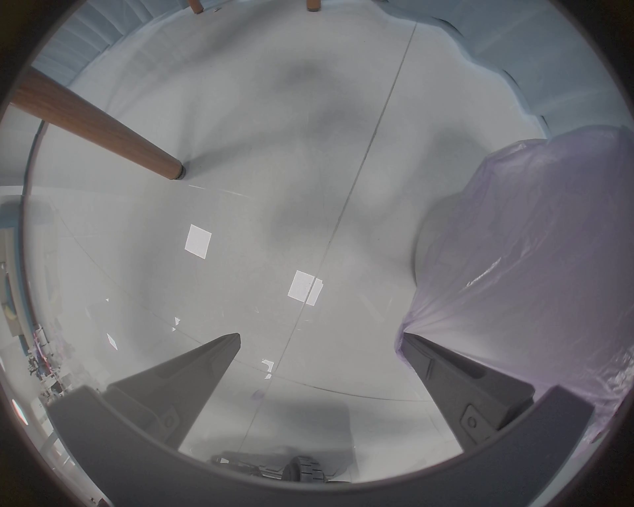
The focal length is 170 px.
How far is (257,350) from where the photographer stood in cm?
21.8

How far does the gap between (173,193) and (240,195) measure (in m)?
0.107

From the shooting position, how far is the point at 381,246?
0.202 meters

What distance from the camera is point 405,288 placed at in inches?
8.31

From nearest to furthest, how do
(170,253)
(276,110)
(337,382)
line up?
(276,110) < (170,253) < (337,382)

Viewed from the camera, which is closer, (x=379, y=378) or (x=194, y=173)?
(x=194, y=173)

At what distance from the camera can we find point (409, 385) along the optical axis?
0.237 m

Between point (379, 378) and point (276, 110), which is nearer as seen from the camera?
point (276, 110)

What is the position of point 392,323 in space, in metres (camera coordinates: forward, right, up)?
(0.218, 0.106, -0.097)

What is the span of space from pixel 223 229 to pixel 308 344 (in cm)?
18.9

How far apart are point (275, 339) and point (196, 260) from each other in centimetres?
15.0

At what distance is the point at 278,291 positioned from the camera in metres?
0.206

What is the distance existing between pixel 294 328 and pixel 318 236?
4.89 inches

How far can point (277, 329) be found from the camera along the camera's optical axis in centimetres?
21.4

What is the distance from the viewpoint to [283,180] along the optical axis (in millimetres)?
188

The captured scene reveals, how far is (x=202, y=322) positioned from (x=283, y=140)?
270 mm

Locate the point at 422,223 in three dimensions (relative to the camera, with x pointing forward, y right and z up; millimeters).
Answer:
(201, 139, 40)

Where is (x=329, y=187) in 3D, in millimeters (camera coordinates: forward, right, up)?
(191, 14, 78)

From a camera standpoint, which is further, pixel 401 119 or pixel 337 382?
pixel 337 382

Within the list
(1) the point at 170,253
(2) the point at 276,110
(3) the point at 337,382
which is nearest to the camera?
(2) the point at 276,110

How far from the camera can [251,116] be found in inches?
6.85

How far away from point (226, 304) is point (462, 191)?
374mm

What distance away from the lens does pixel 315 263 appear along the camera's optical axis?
0.203 meters
